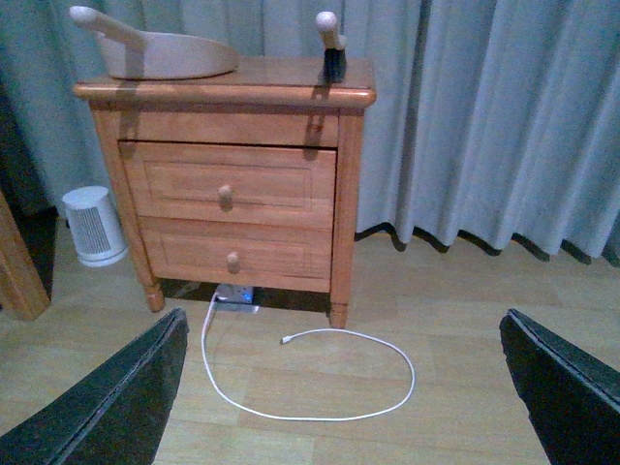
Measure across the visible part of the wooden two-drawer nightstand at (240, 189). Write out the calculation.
Real span ~ 44.4 cm
Endpoints: (112, 186), (356, 193)
Span in pixels = sqrt((356 - 112)**2 + (193 - 186)**2) = 244 px
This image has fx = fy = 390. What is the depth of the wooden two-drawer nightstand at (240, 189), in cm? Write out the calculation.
Depth = focal length * real span / span in pixels = 390 * 44.4 / 244 = 71.0 cm
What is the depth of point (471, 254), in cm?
114.3
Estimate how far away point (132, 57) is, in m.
0.579
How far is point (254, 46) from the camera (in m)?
0.833
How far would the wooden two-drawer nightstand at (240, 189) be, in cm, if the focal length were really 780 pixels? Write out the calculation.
Depth = focal length * real span / span in pixels = 780 * 44.4 / 244 = 141.9 cm
